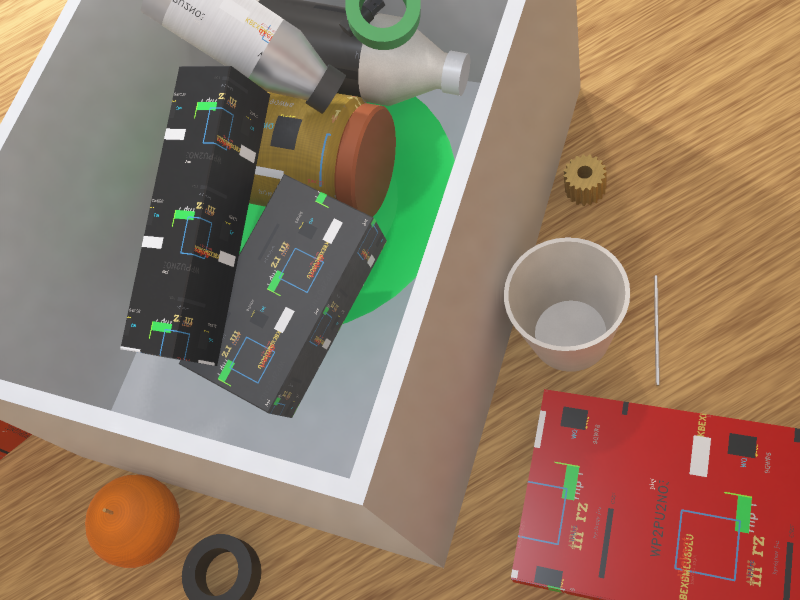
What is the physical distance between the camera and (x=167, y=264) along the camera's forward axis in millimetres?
506

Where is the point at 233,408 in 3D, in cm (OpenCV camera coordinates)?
(-12.8, 8.3, 67.4)

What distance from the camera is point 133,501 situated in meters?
0.602

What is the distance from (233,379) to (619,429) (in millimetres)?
257

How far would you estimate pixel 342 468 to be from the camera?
63.6cm

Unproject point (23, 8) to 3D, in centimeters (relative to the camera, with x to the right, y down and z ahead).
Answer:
(-39.2, -30.3, 91.4)

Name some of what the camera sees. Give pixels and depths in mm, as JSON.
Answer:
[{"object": "jar", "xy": [327, 150], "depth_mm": 585}]

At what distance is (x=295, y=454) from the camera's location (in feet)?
2.126

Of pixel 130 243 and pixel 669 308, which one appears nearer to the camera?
pixel 669 308

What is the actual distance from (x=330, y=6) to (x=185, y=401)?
1.045 feet

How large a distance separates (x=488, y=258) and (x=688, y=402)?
0.611ft

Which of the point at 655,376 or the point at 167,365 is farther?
the point at 167,365

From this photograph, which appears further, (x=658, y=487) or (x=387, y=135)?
(x=387, y=135)

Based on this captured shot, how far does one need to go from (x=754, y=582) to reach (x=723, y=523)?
3.8 cm

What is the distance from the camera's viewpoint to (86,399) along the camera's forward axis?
664 mm

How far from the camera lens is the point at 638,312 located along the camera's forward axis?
25.16 inches

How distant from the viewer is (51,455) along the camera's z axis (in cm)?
69.5

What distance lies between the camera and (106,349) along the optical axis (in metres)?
0.675
